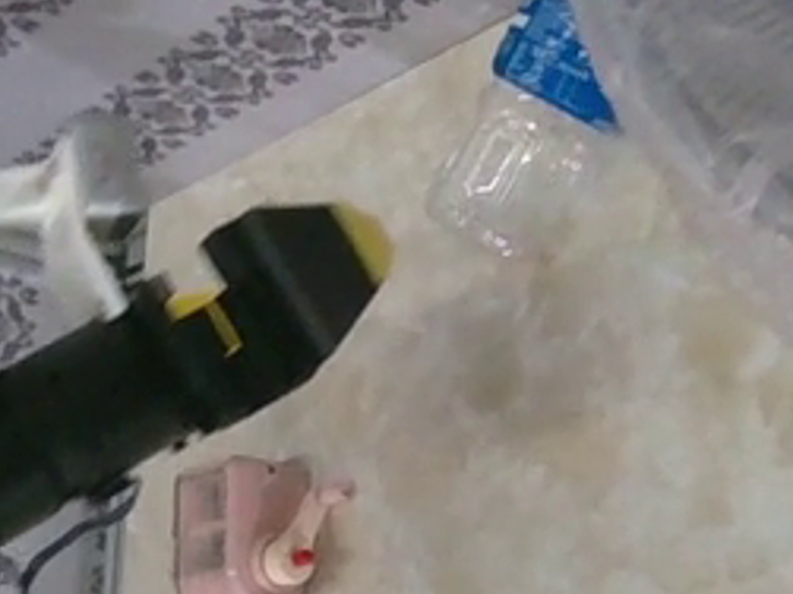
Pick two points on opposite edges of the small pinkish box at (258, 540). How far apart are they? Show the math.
True span ≈ 8.4 cm
Edge pixels: (175, 540), (320, 540)
Span in pixels = 320 − 175 = 145 px
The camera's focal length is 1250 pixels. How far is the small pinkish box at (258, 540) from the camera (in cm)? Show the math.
Depth = focal length × true span ÷ span in pixels = 1250 × 8.4 ÷ 145 = 72.4 cm
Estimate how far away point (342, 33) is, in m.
0.69
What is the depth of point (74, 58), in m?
0.71
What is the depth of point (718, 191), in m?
0.19
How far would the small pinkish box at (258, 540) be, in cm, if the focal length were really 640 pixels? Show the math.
Depth = focal length × true span ÷ span in pixels = 640 × 8.4 ÷ 145 = 37.1 cm
